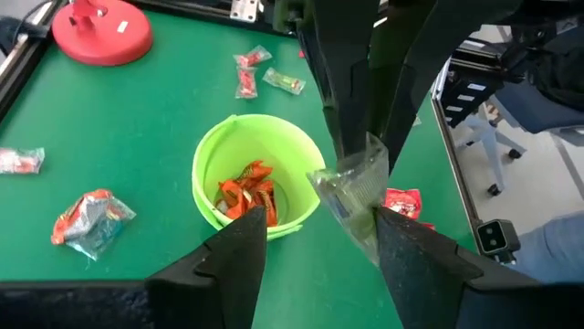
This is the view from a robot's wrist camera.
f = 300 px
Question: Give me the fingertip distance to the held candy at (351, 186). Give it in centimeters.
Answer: 1.8 centimeters.

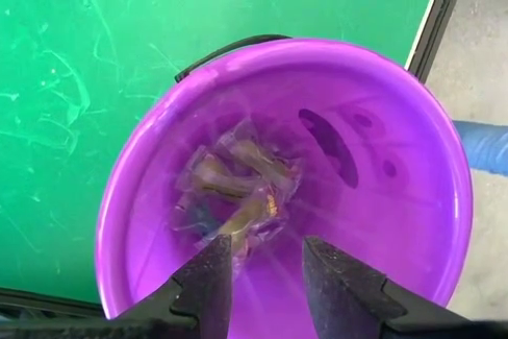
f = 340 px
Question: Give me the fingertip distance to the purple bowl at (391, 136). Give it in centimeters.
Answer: 9.9 centimeters.

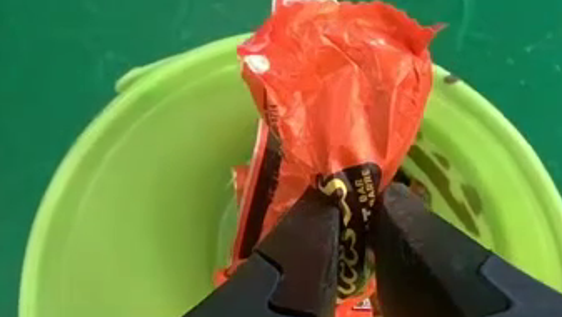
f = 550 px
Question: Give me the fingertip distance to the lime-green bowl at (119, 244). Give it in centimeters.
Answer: 10.2 centimeters.

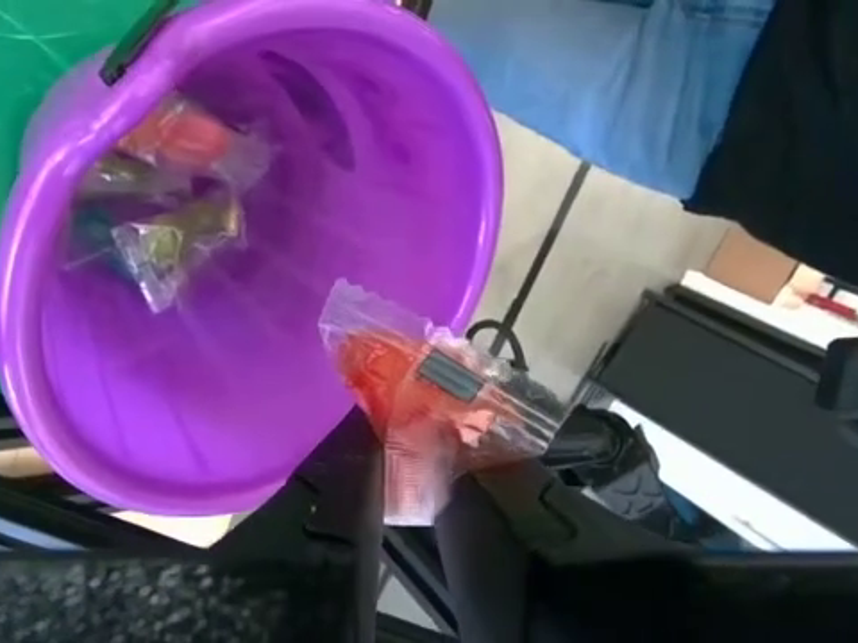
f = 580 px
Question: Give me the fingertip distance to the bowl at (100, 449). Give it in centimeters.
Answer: 10.2 centimeters.

